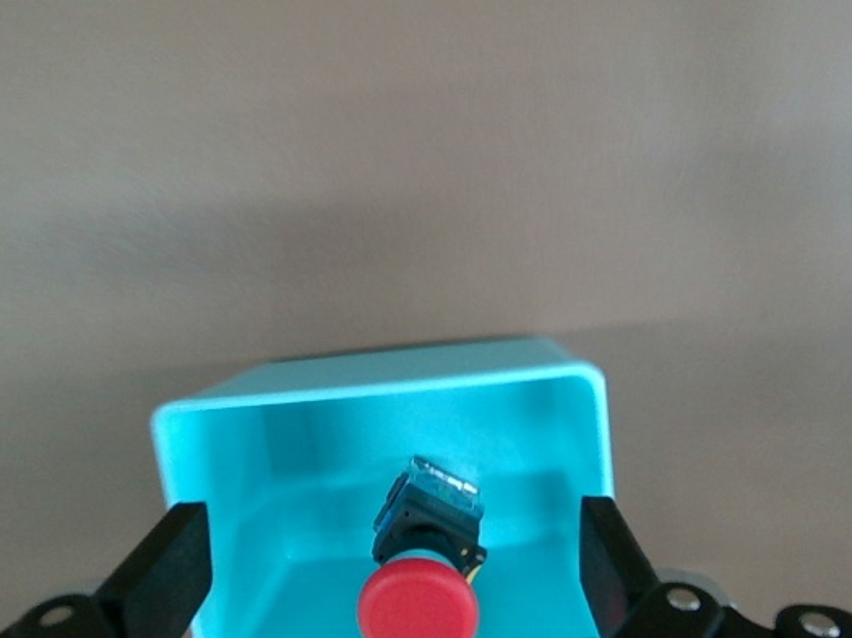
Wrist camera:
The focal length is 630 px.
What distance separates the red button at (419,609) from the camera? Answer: About 19.9 cm.
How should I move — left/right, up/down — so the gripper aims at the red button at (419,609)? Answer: About 0.4 cm to the right and 4.6 cm down.
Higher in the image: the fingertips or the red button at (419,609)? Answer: In the image, the fingertips appear higher than the red button at (419,609).
